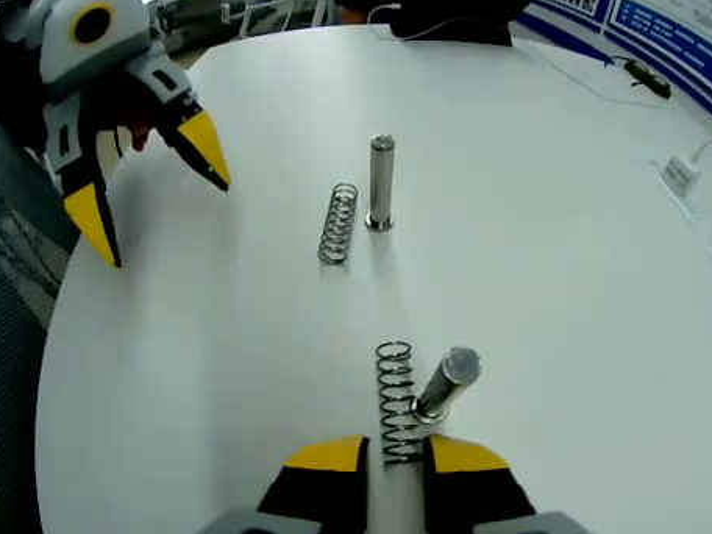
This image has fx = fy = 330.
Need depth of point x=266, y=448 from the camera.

It's about 122 mm away.

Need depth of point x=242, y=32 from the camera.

It's about 1585 mm away.

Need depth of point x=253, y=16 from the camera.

It's about 1689 mm away.

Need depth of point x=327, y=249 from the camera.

It's about 183 mm away.

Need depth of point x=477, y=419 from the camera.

It's about 125 mm away.

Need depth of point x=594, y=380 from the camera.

It's about 129 mm away.

